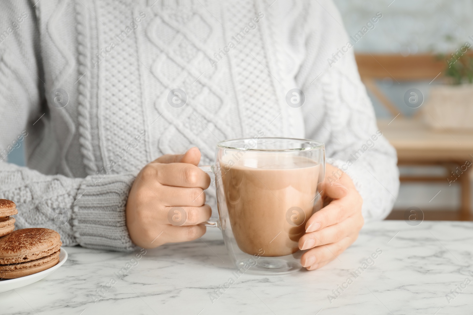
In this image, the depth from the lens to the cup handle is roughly 52.0 cm.
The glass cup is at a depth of 46.0 cm.
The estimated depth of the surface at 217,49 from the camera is 65.7 cm.
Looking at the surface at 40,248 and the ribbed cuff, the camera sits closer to the surface at 40,248.
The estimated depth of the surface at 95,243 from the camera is 53.2 cm.
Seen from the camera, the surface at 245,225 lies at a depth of 47.3 cm.
